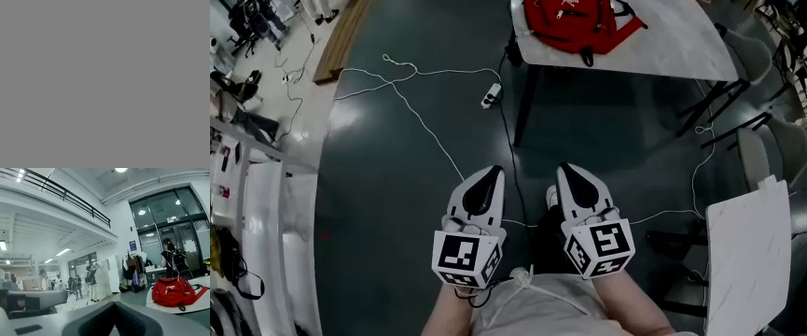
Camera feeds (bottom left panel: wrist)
How far from point (144, 216) is the red backpack at (176, 291)?
[A] 2.5 metres
[B] 3.8 metres
Answer:
B
The red backpack at (176, 291) is how far from the camera?
[A] 0.5 metres
[B] 0.1 metres
[C] 1.0 metres
[D] 0.2 metres
Answer:
A
Q: distance between point (156, 206) and point (45, 242)?
[A] 5.1 metres
[B] 10.4 metres
Answer:
A
Say the depth of point (156, 206).
[A] 3.2 metres
[B] 6.3 metres
[C] 12.3 metres
[D] 1.6 metres
Answer:
A
